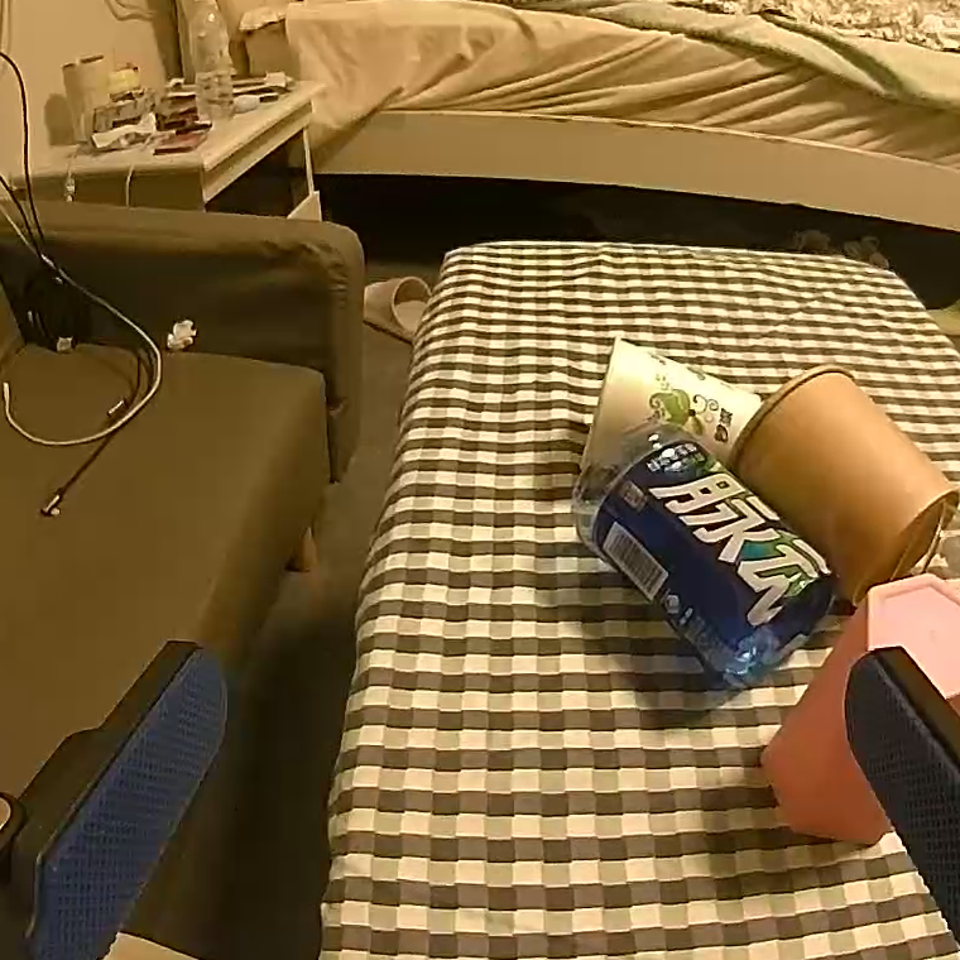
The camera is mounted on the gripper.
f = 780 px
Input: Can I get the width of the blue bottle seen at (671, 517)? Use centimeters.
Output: 5.9 cm
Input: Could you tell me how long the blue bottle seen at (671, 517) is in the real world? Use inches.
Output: 4.4 in
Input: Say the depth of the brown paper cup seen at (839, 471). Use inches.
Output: 12.6 in
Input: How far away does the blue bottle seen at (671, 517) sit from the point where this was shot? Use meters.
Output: 0.302 m
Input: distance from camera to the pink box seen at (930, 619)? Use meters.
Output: 0.221 m
